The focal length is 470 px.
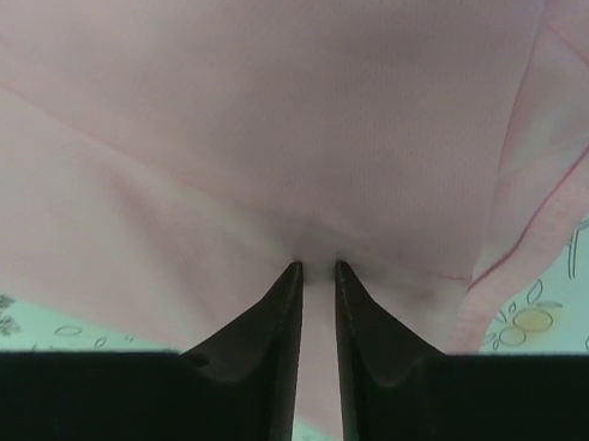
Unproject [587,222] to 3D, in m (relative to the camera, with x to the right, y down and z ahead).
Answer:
(0.084, 0.001, 0.129)

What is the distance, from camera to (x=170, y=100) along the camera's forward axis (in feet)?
0.41

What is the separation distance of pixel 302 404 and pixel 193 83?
5.33 inches

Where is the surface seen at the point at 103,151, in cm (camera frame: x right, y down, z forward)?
(-5.5, -2.0, 14.0)

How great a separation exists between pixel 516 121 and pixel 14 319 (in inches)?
7.94

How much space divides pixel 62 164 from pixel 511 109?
0.13m

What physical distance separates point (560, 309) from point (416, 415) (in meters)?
0.14

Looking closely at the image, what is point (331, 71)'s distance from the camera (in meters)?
0.11

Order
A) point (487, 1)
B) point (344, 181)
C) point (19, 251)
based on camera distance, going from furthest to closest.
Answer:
point (19, 251) → point (344, 181) → point (487, 1)

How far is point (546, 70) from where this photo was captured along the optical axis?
10.5 centimetres

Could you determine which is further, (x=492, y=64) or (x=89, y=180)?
(x=89, y=180)

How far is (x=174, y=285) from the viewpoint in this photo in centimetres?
16.6

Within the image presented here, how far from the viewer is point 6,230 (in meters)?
0.17

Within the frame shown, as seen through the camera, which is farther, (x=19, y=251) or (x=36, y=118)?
(x=19, y=251)

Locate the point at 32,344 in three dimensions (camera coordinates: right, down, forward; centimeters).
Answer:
(-11.3, 5.3, 20.9)

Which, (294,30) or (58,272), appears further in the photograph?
(58,272)

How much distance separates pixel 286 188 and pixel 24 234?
0.312ft

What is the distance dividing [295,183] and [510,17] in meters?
0.07

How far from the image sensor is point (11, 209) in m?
0.16

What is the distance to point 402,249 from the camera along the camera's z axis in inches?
5.48

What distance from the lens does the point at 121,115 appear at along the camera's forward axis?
13.1 centimetres

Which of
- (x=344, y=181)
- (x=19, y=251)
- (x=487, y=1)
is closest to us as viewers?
(x=487, y=1)

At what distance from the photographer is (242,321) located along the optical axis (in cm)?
9.7
